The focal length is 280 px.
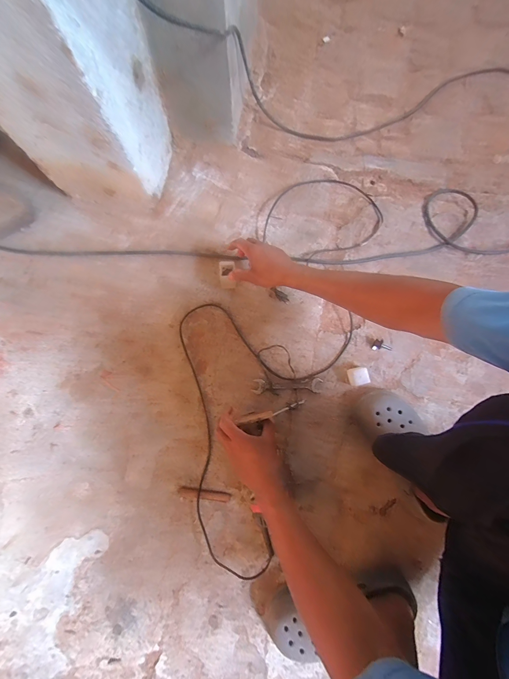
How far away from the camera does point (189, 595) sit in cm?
53.9

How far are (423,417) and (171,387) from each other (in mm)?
547

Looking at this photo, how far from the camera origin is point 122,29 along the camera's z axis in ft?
1.452

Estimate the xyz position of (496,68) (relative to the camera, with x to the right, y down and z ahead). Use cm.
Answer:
(70.8, -79.4, 81.0)

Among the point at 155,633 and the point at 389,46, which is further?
the point at 389,46

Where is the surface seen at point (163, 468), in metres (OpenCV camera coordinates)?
(-0.189, 0.267, 0.575)

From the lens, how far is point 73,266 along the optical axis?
2.130ft

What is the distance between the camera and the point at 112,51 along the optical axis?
1.409ft

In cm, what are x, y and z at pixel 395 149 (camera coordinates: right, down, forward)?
(39.0, -52.6, 76.4)

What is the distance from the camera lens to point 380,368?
0.607 m

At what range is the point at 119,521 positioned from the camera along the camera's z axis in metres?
0.561

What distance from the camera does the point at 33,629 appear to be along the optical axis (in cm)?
52.3

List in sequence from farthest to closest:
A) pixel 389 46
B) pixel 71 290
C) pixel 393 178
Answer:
pixel 389 46 > pixel 393 178 > pixel 71 290

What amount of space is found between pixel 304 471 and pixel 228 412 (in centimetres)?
21.3

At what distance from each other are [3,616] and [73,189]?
0.882 meters

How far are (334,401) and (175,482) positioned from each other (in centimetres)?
37.4

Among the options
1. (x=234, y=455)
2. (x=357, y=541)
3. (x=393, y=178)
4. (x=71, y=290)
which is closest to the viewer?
(x=234, y=455)

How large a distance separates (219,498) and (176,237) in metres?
0.589

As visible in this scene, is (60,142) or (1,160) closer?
(60,142)

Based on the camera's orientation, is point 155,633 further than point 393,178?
No

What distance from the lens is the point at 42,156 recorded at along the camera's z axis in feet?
1.785

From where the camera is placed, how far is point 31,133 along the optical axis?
1.621ft

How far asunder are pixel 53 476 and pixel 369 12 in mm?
1519
